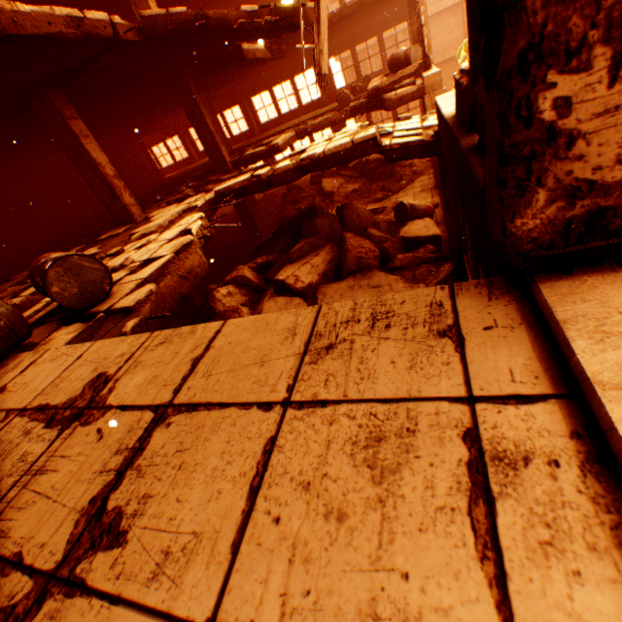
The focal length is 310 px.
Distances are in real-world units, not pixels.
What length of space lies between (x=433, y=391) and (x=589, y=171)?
665mm

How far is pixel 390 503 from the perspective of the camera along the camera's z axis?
701 mm

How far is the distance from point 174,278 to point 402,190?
1002cm

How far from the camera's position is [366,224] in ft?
27.0

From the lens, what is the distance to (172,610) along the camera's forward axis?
0.69 m

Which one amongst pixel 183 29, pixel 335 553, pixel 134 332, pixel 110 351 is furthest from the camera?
pixel 183 29

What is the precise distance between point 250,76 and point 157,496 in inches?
776

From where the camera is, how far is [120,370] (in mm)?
1666

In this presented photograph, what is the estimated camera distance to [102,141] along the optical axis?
15.0m

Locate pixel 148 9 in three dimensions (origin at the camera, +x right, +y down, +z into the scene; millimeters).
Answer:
(-4662, -8642, 8906)

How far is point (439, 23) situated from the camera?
24.3 meters

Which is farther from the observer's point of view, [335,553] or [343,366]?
[343,366]

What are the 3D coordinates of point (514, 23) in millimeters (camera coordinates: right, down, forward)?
(426, -601, 650)

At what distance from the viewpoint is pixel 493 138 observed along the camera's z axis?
851 millimetres

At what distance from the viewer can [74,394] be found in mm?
1646

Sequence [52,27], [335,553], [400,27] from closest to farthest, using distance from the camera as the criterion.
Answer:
1. [335,553]
2. [52,27]
3. [400,27]

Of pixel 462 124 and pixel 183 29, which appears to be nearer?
pixel 462 124

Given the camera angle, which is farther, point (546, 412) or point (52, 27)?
point (52, 27)

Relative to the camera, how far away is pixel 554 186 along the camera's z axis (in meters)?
0.80

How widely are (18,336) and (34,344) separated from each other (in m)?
0.48

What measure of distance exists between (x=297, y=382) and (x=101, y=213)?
17443 millimetres

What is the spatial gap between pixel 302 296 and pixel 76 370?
15.1 ft

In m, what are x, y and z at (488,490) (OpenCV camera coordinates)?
(0.37, 0.38, 0.65)
